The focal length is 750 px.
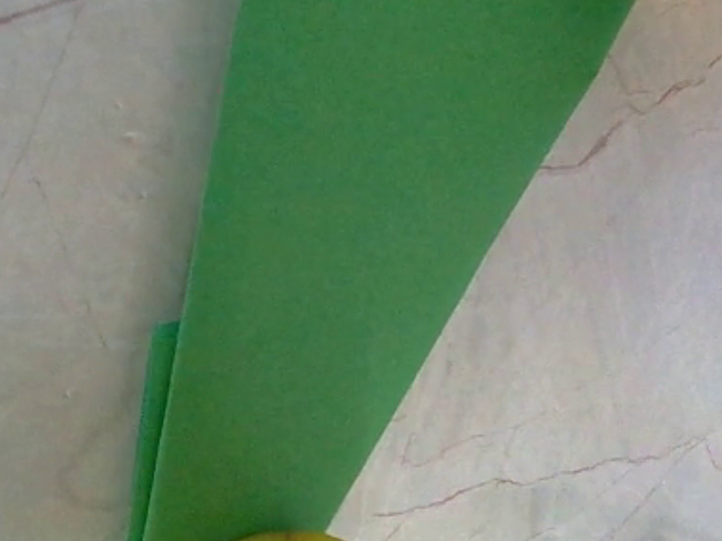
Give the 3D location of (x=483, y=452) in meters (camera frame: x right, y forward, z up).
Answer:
(0.019, 0.121, -0.029)

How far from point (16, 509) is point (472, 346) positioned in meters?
0.068

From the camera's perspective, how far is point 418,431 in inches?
4.28

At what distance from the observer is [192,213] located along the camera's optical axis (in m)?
0.077

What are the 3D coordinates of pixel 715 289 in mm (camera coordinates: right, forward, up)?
(75, 166, -4)

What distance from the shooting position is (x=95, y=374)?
72 millimetres

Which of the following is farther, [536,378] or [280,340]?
[536,378]

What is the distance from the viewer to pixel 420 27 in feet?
0.284

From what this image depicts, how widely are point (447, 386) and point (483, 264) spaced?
19mm

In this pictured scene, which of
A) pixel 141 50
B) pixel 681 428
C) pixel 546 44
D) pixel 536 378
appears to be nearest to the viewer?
pixel 141 50

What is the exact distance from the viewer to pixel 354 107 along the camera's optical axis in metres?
0.083

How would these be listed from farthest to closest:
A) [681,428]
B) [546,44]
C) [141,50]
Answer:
[681,428]
[546,44]
[141,50]

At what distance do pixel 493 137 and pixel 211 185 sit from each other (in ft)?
0.138

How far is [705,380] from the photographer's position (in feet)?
0.567

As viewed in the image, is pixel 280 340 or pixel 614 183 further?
pixel 614 183

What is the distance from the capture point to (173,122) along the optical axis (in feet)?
0.240

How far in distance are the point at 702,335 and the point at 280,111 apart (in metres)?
0.124

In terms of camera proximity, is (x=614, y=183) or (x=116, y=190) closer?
(x=116, y=190)

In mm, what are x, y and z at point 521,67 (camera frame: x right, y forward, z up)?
(20, 99, 26)

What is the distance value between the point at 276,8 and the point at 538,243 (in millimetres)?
61

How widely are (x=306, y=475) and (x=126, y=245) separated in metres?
0.037

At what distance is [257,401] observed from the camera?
3.26 inches

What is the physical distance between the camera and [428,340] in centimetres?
10.3
